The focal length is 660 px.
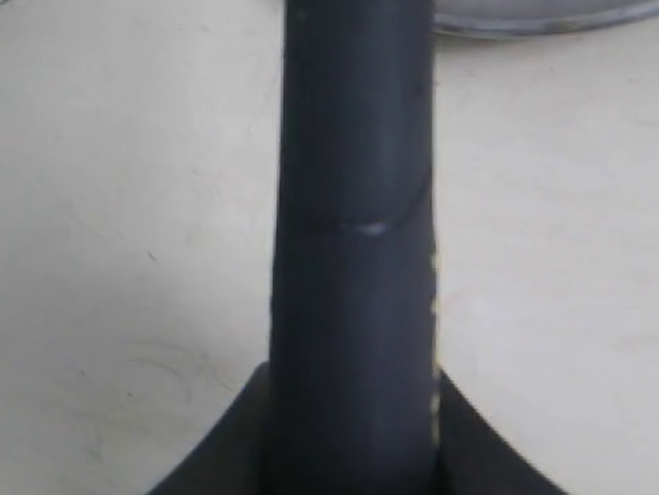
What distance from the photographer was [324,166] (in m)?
0.075

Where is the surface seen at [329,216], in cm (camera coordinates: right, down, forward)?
(0.0, -0.4, 7.5)

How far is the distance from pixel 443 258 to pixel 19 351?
16.3 cm

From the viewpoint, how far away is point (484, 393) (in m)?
0.173

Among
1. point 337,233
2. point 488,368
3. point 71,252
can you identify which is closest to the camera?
point 337,233

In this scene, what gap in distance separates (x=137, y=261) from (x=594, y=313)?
15.0 centimetres

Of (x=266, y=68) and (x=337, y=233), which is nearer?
(x=337, y=233)

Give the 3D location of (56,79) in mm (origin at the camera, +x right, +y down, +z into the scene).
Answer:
(-111, -69, 271)

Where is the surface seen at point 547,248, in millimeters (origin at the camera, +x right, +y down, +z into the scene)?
(57, 0, 173)

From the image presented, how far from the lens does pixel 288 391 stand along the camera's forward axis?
7.7 centimetres

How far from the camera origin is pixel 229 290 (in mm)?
213

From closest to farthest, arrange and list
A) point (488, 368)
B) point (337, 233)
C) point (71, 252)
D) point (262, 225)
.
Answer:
point (337, 233), point (488, 368), point (262, 225), point (71, 252)

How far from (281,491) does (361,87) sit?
0.047 m

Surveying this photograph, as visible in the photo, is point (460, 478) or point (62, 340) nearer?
point (460, 478)

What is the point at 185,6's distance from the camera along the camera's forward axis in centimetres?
24.8

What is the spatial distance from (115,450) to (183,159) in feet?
0.327

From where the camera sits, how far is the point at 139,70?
25.2cm

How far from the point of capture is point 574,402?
0.164m

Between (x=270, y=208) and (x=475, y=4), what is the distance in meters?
0.087

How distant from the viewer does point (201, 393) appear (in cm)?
21.0

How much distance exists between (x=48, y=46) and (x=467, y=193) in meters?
0.194

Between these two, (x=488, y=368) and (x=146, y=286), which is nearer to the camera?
(x=488, y=368)

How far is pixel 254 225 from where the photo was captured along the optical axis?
0.703 feet
